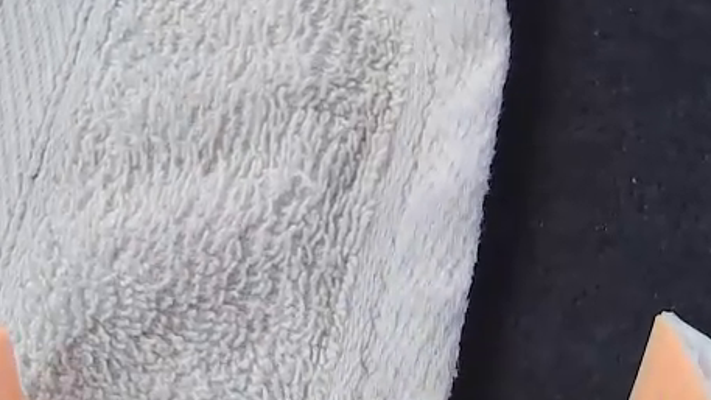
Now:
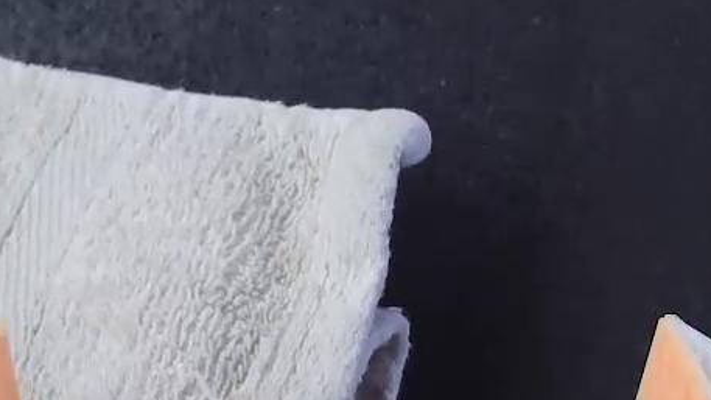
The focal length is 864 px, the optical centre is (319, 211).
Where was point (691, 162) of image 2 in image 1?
out of view
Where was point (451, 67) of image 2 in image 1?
out of view
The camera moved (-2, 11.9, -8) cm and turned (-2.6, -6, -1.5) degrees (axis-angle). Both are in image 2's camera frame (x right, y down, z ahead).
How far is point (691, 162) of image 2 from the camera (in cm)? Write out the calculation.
Match in image 1: out of view, so can't triangulate
Depth ≈ 17.1 cm
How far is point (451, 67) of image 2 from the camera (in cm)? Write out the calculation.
Match in image 1: out of view, so can't triangulate
Depth ≈ 18.5 cm
